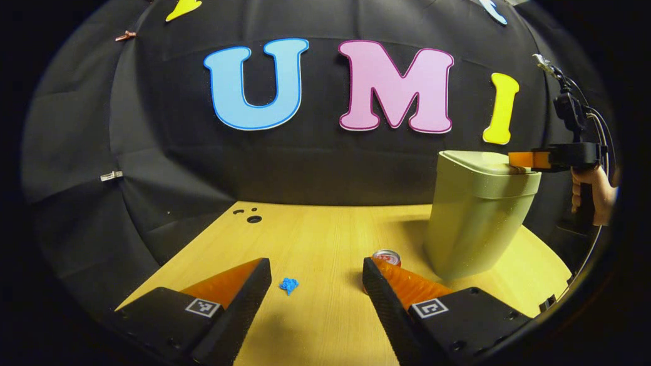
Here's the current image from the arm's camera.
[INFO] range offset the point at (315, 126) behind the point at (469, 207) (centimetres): 28.7
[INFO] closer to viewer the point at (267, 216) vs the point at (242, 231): point at (242, 231)
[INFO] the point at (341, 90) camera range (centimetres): 50.2
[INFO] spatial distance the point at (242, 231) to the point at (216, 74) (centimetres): 57.7
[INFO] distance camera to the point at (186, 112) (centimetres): 52.6
